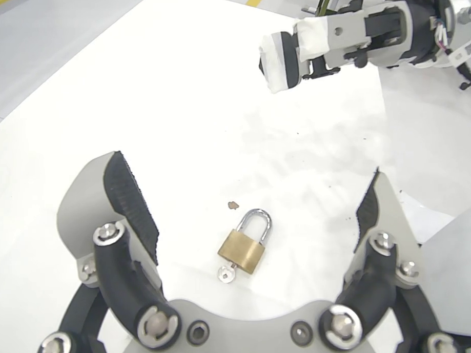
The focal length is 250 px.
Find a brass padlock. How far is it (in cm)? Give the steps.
Location: (243, 251)
Edge pixels: (225, 282), (262, 210)
Size in the image = sqrt((262 - 225)^2 + (282 - 210)^2) = 81 px
Real size: about 9.6 cm
Depth = focal length * real size / size in the image = 250 * 9.6 / 81 = 29.6 cm
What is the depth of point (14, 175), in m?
0.286
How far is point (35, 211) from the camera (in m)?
0.268
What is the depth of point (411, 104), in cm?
169.4
